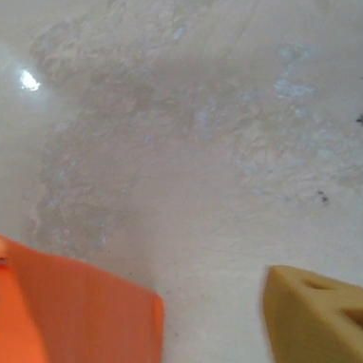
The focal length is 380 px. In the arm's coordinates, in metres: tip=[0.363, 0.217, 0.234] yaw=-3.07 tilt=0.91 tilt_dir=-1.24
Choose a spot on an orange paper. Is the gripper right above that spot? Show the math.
Orange paper: at (82, 322)
Spot straight below the gripper: (221, 299)
Gap right in the image ≈ -0.050 m
Gap up in the image ≈ -0.012 m
Image right, in the arm's axes = (cos(yaw), sin(yaw)) = (cos(-3.07), sin(-3.07)) = (-0.997, -0.072)
Image up, in the arm's axes = (-sin(yaw), cos(yaw)) = (0.072, -0.997)
Move = gap right × image right + gap up × image up = -0.050 × (-0.997, -0.072) + (-0.012) × (0.072, -0.997) = (0.049, 0.016) m
New position = tip + move = (0.363, 0.217) + (0.049, 0.016) = (0.412, 0.233) m
Length of the move = √(0.049² + 0.016²) = 0.052 m
Lined up (within 0.02 m)? 0.052 ≥ 0.02, so no
